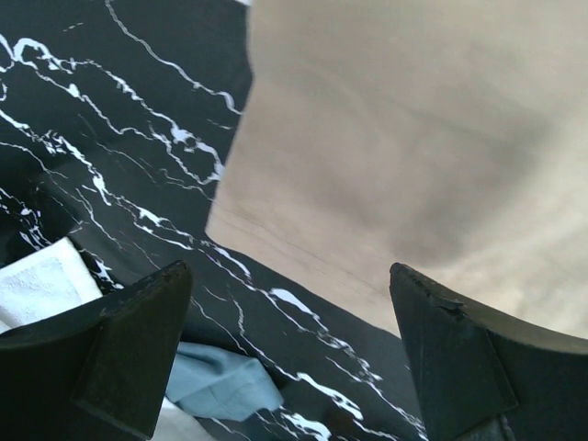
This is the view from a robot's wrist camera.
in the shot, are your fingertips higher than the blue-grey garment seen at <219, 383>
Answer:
Yes
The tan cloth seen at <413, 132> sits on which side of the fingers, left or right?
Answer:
right
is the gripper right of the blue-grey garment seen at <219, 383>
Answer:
Yes
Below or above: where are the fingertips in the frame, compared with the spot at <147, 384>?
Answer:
Above
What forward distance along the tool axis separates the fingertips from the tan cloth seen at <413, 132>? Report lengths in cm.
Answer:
3.3
